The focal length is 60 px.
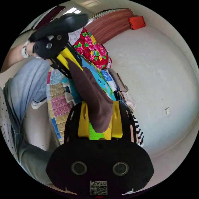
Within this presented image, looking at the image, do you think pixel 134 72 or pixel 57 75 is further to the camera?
pixel 134 72

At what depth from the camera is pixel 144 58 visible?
664 mm

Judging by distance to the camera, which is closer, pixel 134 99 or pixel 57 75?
pixel 57 75

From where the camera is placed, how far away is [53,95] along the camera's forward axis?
184mm

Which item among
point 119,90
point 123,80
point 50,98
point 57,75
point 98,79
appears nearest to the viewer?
point 50,98

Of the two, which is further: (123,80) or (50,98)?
(123,80)

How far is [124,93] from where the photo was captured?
684 millimetres

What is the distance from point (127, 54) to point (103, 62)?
0.55 meters

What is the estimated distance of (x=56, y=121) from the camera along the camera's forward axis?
0.509ft

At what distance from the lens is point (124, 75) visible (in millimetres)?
906

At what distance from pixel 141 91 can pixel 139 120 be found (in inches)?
19.28

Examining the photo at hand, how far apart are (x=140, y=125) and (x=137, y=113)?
0.24 metres

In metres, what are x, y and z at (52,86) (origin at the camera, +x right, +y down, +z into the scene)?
(-0.204, -0.065, 0.194)

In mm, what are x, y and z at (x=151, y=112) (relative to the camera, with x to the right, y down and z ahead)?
(829, 180, 725)

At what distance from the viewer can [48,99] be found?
16.9 centimetres

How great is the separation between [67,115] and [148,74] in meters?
1.13

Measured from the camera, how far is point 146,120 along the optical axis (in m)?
0.77

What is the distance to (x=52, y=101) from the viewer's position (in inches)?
6.88

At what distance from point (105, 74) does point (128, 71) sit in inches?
18.22

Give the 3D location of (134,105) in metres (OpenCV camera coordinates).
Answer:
(0.491, 0.051, 0.749)

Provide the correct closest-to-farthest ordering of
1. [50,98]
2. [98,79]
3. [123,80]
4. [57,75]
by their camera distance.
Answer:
[50,98] → [57,75] → [98,79] → [123,80]

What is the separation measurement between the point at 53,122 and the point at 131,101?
2.617 ft

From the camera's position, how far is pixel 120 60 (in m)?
0.91
